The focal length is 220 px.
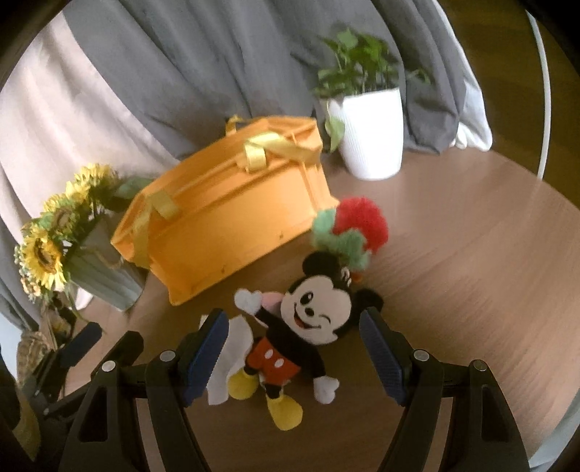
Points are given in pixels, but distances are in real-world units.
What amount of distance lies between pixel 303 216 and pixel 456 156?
0.350 metres

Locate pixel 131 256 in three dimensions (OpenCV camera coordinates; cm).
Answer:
(-19.4, 0.8, 21.7)

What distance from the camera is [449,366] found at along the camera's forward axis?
0.064m

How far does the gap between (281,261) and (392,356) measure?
22.7 cm

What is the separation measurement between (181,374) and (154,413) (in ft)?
0.070

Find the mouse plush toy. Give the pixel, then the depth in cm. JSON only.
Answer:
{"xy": [305, 327], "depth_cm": 16.9}

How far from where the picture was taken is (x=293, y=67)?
30.9 cm

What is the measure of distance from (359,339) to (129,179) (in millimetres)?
470

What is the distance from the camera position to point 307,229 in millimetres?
303

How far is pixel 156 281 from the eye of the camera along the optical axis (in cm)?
37.0

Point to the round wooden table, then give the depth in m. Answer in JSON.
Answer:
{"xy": [471, 283], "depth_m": 0.177}

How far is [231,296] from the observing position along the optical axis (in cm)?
27.7

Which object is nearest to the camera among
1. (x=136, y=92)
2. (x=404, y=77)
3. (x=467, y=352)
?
(x=467, y=352)

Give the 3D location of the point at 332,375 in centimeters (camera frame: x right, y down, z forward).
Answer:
(3.4, 11.0, 17.2)

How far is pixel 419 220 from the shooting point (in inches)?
10.33

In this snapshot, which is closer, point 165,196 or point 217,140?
point 165,196

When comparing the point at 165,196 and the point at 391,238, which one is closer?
the point at 165,196

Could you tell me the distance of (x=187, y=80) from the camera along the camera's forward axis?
27.9 cm

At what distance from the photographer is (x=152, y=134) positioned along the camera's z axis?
14.67 inches
